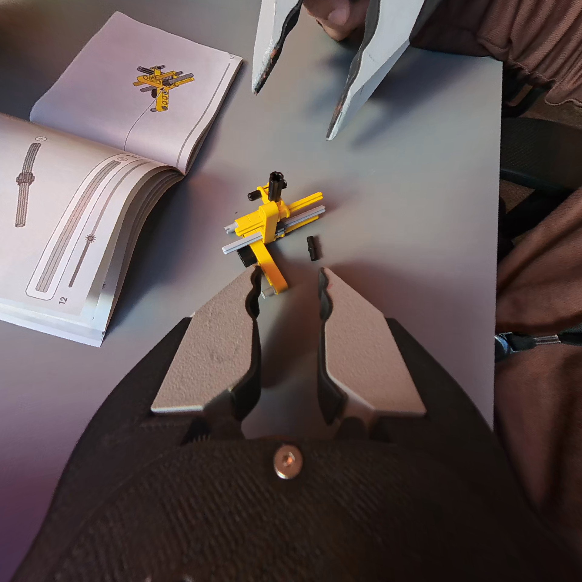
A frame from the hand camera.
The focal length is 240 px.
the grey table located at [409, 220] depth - 18.3 cm
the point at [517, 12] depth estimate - 21.3 cm
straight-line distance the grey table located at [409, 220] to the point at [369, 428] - 16.3 cm
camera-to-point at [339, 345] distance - 8.2 cm
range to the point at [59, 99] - 16.1 cm
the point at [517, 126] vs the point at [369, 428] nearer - The point at [369, 428]
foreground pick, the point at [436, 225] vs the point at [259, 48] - The point at [259, 48]
